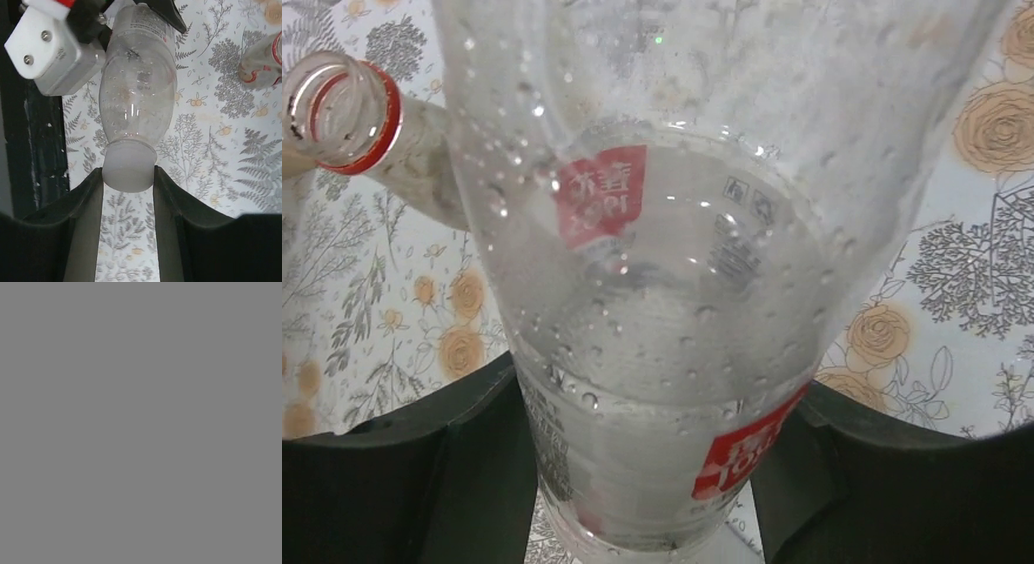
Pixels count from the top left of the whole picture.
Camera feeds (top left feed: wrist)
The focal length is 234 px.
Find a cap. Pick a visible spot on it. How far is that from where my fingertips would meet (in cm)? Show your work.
Where the fingertips would meet: pixel (129, 172), depth ≈ 14.9 cm
Cap: pixel (130, 166), depth ≈ 13.5 cm
Ahead = object depth − fingertip depth = 13.5 − 14.9 = -1.4 cm
Right of the fingertips ≈ 0.1 cm
Down from the fingertips ≈ -0.5 cm
Distance = √(ahead² + right² + down²) = √((-1.4)² + 0.1² + (-0.5)²) = 1.5 cm
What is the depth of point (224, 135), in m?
0.358
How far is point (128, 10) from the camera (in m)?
0.207
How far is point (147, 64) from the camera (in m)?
0.167
